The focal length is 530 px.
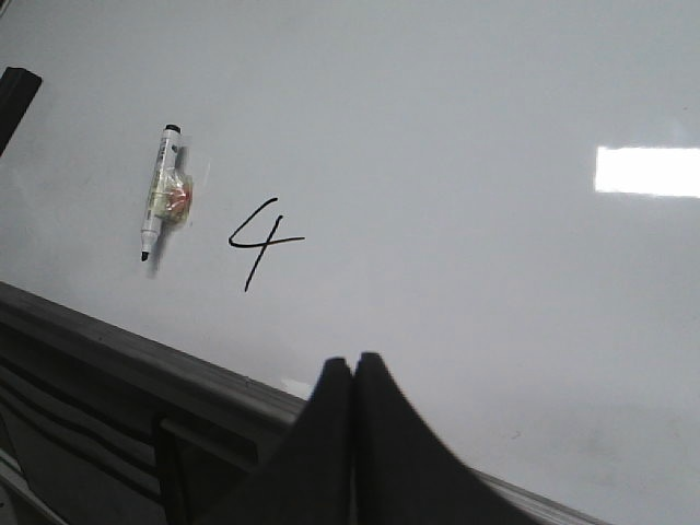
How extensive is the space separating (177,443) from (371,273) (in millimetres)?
323

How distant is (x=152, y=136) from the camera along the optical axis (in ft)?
1.80

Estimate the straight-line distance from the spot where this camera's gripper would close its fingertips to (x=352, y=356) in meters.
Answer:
0.24

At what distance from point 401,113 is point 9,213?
19.68 inches

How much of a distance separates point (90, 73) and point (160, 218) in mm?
306

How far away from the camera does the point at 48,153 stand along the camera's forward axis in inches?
25.12

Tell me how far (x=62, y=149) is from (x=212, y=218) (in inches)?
11.16

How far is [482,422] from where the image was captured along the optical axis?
297 mm

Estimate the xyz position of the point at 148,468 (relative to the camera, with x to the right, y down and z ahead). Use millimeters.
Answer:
(-221, 233, 579)

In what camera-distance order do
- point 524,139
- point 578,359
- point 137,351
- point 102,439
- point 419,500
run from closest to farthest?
point 419,500 < point 578,359 < point 524,139 < point 137,351 < point 102,439

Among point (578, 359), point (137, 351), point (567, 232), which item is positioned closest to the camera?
point (578, 359)

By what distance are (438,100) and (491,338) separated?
18.0cm

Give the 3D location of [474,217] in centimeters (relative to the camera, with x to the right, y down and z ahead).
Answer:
(7.7, -2.2, 34.4)

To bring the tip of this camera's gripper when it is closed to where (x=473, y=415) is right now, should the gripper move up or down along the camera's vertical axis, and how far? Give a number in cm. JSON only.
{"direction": "down", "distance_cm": 6.0}

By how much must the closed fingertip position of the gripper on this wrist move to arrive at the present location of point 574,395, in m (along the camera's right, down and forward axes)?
(0.113, 0.043, 0.162)

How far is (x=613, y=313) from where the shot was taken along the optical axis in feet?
0.93

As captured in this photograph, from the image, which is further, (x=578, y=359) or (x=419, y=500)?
(x=578, y=359)

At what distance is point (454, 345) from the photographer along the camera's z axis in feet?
1.05

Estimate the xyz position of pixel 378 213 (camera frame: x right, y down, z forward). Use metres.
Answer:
(0.017, -0.027, 0.380)

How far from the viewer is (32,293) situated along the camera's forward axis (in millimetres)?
550

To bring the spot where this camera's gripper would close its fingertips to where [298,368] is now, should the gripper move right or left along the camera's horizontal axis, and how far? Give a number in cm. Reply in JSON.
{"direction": "left", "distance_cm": 3.9}

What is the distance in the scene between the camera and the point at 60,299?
1.719 feet

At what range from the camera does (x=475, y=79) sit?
382 mm

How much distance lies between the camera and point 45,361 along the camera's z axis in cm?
63.2

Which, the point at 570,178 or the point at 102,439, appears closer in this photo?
the point at 570,178

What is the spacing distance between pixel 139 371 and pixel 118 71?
369 millimetres

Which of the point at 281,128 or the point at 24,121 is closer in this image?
the point at 281,128
